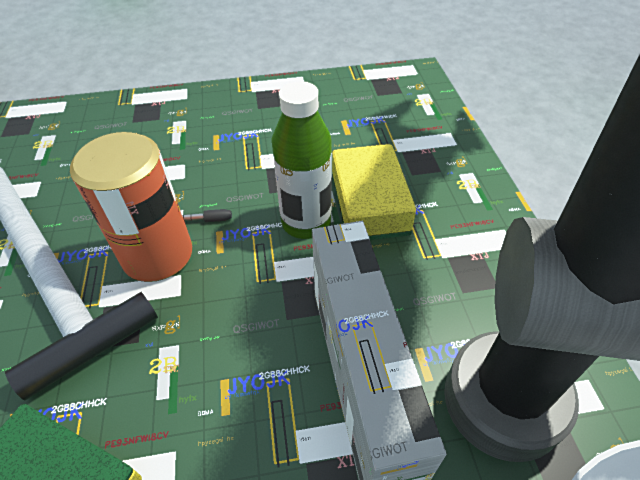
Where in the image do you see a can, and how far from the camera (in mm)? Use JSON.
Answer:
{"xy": [133, 204], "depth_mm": 355}

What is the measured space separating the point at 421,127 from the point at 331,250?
29.9 cm

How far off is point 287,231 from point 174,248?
0.11 m

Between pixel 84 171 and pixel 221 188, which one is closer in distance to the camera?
pixel 84 171

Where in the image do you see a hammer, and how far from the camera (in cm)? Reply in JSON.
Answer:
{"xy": [62, 306], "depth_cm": 38.5}

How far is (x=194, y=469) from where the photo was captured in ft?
1.07

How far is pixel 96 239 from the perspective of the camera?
18.30 inches

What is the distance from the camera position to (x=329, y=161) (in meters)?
0.41

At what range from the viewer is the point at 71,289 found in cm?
40.3

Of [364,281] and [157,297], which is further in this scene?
[157,297]

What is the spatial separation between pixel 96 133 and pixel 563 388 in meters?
0.56

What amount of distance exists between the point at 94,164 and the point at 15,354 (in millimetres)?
174

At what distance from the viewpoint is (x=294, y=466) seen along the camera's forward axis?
32.7 cm

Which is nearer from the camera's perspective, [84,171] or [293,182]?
[84,171]

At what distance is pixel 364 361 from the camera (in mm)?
281

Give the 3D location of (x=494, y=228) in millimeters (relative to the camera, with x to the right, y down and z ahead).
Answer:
(172, -11, 465)

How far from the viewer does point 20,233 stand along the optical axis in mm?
438

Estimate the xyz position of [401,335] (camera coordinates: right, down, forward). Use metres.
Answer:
(0.050, 0.059, 0.292)

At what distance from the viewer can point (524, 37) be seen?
7.924 ft
